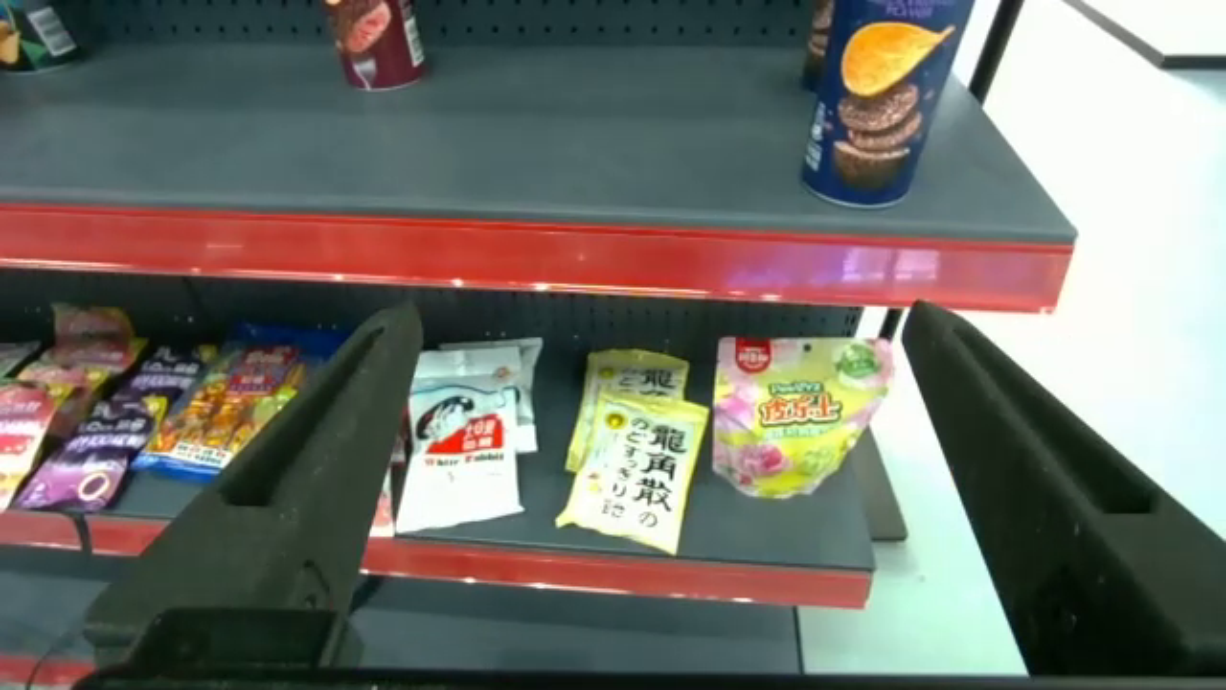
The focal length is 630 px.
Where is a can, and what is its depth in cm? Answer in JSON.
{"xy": [895, 37], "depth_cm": 29.9}
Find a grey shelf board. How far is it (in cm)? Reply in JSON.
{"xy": [550, 135], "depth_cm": 43.3}
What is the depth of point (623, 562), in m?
0.67
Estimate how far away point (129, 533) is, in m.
0.70
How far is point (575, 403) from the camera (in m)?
0.79
